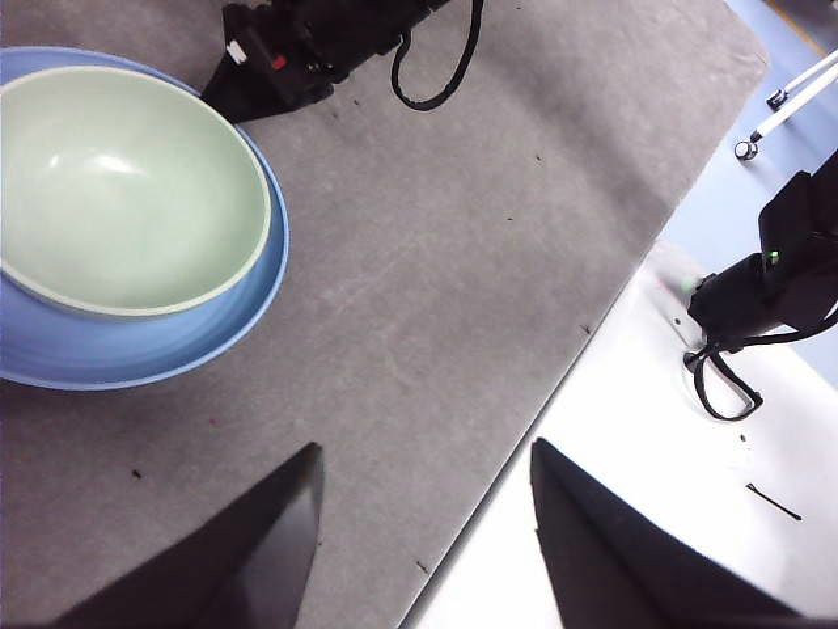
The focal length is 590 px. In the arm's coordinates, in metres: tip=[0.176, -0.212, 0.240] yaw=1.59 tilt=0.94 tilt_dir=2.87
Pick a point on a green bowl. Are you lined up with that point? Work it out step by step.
Green bowl: at (135, 209)
Going straight down, the gripper lands at: (274, 579)
Offset right in the image ≈ -0.100 m
Offset up in the image ≈ 0.167 m
Image right, in the arm's axes = (cos(yaw), sin(yaw)) = (cos(1.59), sin(1.59)) = (-0.019, 1.000)
Image up, in the arm's axes = (-sin(yaw), cos(yaw)) = (-1.000, -0.019)
Move = offset right × image right + offset up × image up = -0.100 × (-0.019, 1.000) + 0.167 × (-1.000, -0.019) = (-0.165, -0.103) m
Goal = tip + move = (0.176, -0.212) + (-0.165, -0.103) = (0.011, -0.315) m
Distance to move = √((-0.165)² + (-0.103)²) = 0.195 m
Lined up (within 0.02 m)? 0.195 ≥ 0.02, so no
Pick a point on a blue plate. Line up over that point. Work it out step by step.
Blue plate: at (54, 347)
Going straight down, the gripper lands at: (274, 579)
Offset right in the image ≈ -0.112 m
Offset up in the image ≈ 0.081 m
Image right, in the arm's axes = (cos(yaw), sin(yaw)) = (cos(1.59), sin(1.59)) = (-0.019, 1.000)
Image up, in the arm's axes = (-sin(yaw), cos(yaw)) = (-1.000, -0.019)
Move = offset right × image right + offset up × image up = -0.112 × (-0.019, 1.000) + 0.081 × (-1.000, -0.019) = (-0.079, -0.114) m
Goal = tip + move = (0.176, -0.212) + (-0.079, -0.114) = (0.097, -0.326) m
Distance to move = √((-0.079)² + (-0.114)²) = 0.139 m
Lined up to begin with (within 0.02 m)? 0.139 ≥ 0.02, so no
